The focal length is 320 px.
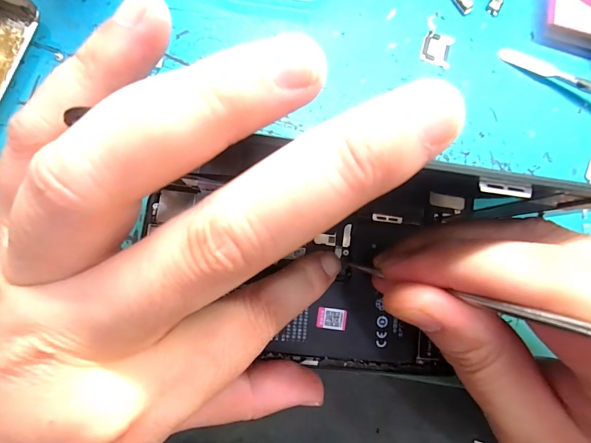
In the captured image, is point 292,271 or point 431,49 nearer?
point 292,271

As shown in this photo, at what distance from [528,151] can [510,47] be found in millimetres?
55

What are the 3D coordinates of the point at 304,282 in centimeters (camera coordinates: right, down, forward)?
(0.3, 2.2, 11.6)

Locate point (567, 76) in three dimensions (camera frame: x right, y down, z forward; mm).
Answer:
(137, -73, 160)

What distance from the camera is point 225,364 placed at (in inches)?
3.41

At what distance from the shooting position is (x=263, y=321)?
0.098 meters

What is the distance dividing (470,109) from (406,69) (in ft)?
0.124

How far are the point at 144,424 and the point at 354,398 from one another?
9.6 centimetres

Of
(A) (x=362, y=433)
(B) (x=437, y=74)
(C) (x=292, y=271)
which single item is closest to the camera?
(C) (x=292, y=271)

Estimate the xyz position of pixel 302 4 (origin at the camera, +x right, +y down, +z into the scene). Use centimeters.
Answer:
(0.3, -10.5, 15.3)

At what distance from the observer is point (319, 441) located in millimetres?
135

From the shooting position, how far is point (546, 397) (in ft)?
0.284

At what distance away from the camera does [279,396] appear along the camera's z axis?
0.373 feet

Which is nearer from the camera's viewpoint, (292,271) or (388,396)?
(292,271)

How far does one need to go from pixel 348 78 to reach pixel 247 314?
0.120 meters

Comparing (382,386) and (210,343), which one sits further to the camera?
(382,386)

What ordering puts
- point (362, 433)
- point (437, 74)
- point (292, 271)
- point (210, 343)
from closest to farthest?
1. point (210, 343)
2. point (292, 271)
3. point (362, 433)
4. point (437, 74)

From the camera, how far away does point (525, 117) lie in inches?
6.38

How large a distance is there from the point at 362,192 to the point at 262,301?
0.179 ft

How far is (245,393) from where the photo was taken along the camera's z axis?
0.111m

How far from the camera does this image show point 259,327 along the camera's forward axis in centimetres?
9.7

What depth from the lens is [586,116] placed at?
0.546 ft
